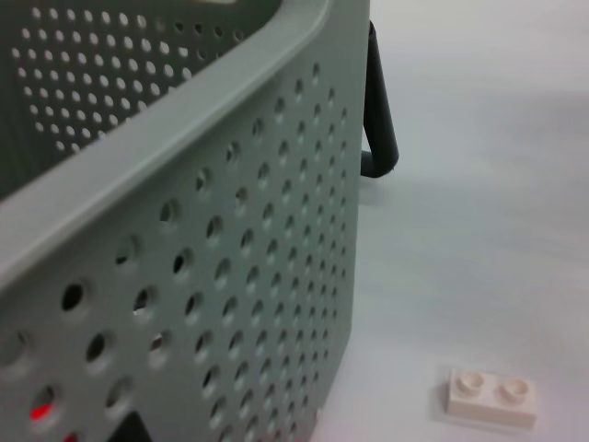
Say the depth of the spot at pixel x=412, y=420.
216 mm.
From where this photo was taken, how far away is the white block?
211 mm.
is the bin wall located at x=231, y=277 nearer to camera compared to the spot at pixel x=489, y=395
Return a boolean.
True
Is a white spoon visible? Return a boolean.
False
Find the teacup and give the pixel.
No teacup in this image.
